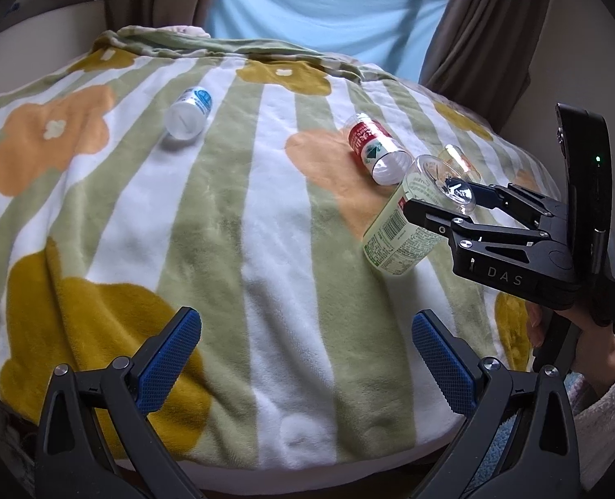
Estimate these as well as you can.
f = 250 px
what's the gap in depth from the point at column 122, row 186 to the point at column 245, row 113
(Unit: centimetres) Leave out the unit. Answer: 16
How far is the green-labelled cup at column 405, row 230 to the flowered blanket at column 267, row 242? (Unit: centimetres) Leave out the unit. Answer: 12
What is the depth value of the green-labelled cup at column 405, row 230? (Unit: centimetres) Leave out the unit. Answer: 19
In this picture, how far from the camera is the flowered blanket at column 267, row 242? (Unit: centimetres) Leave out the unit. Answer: 22
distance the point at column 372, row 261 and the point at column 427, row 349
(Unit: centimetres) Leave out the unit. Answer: 15
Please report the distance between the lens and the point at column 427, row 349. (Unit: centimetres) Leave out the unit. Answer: 10
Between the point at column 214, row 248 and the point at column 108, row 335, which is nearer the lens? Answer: point at column 108, row 335
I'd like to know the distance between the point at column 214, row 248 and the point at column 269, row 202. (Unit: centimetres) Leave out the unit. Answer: 8
